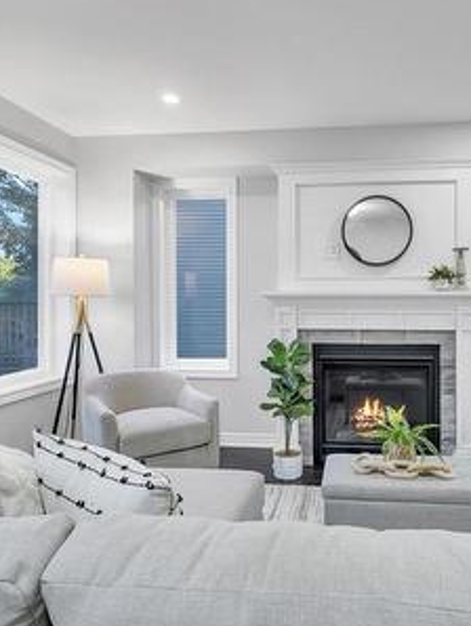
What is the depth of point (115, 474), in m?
1.27
